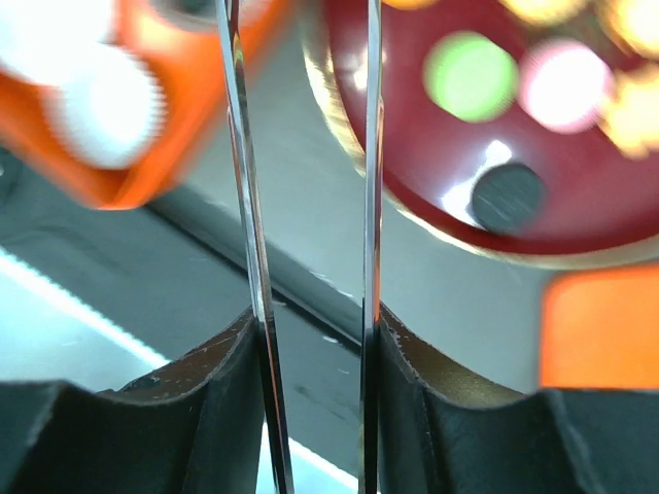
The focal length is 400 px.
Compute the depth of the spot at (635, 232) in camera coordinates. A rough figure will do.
Roughly 26 cm from the viewpoint.
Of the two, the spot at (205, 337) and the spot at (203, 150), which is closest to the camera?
The spot at (203, 150) is closest.
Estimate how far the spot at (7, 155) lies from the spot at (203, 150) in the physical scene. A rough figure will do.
Estimated: 16 cm.
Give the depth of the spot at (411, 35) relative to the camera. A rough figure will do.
Depth: 24 cm.
